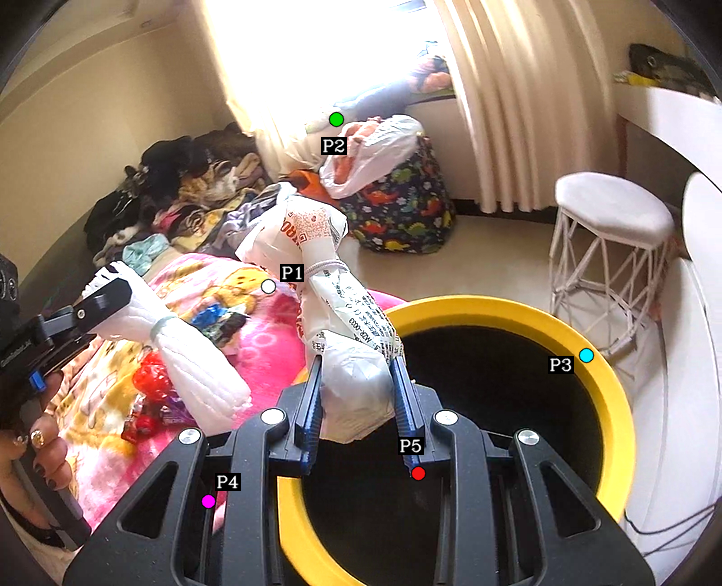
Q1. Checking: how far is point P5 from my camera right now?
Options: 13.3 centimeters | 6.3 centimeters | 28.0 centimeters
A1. 6.3 centimeters

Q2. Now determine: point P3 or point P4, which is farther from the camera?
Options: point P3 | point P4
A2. point P3

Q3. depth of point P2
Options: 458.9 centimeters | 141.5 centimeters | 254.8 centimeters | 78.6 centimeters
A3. 141.5 centimeters

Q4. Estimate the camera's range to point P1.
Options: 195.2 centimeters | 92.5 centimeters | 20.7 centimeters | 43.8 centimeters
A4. 43.8 centimeters

